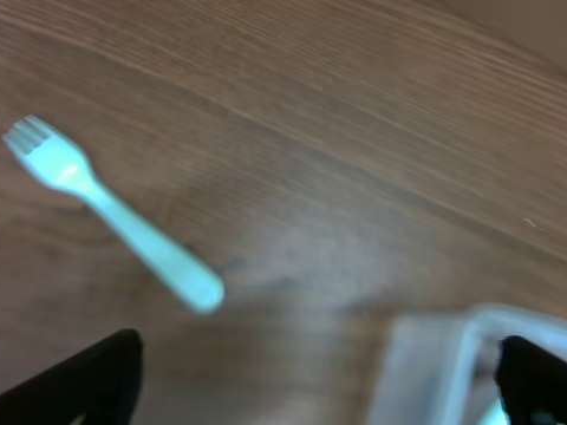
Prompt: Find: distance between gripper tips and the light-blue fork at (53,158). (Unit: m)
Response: 0.220m

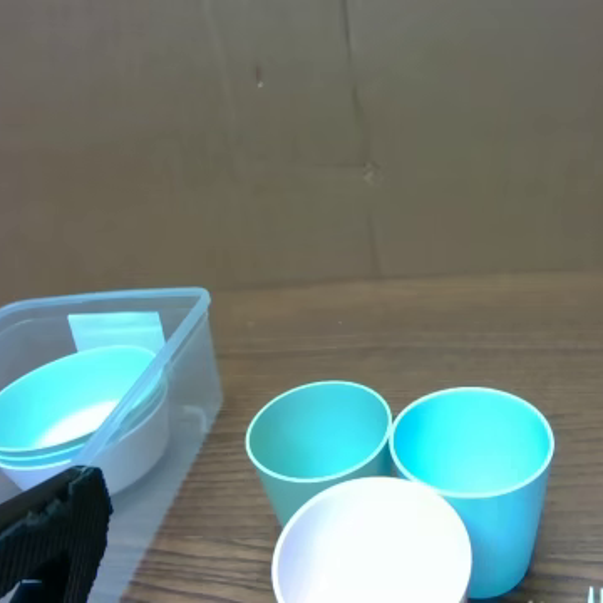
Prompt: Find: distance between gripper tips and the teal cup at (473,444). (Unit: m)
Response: 0.215m

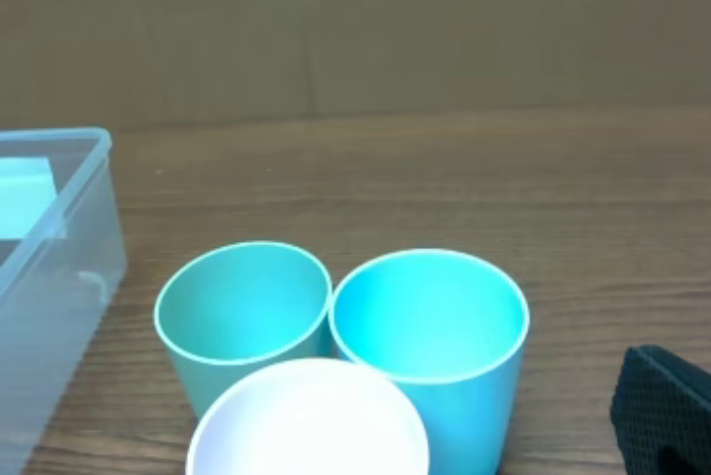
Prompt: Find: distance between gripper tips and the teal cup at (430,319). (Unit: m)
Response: 0.215m

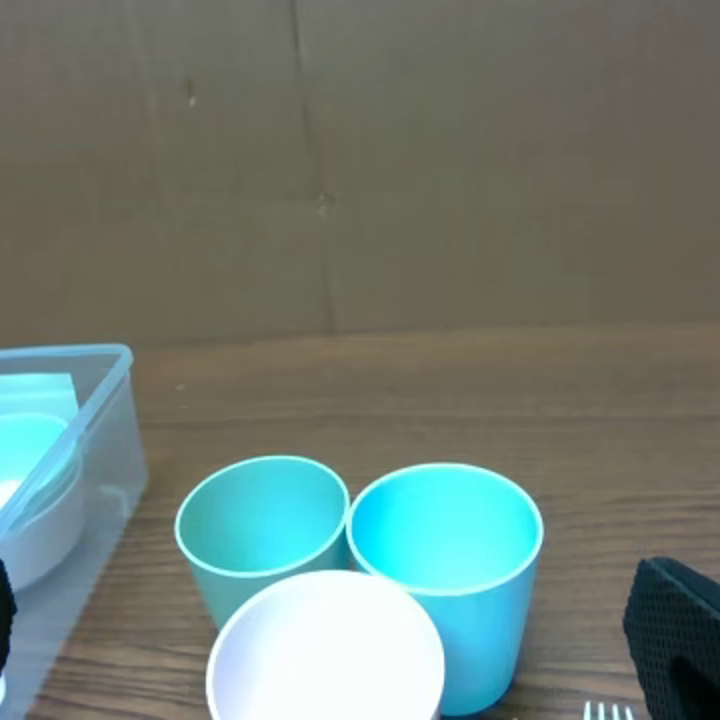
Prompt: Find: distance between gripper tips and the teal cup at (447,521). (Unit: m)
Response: 0.213m

